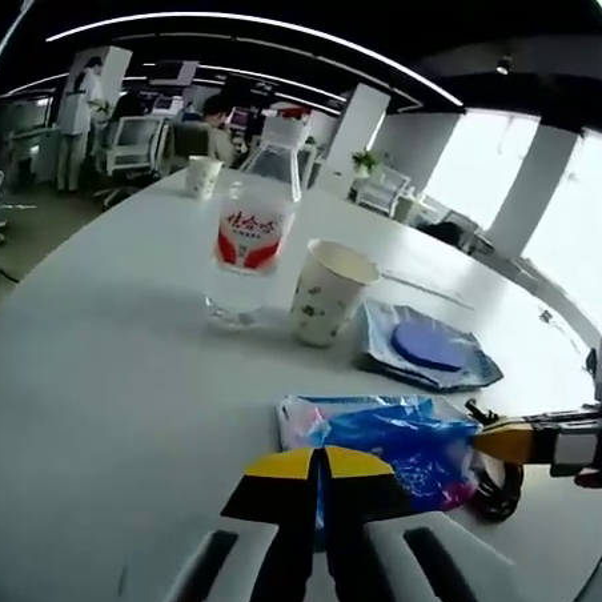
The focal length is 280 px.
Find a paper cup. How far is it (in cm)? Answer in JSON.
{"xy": [322, 312], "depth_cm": 23.4}
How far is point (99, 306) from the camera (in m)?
0.199
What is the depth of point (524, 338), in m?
0.549
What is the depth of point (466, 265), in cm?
89.3
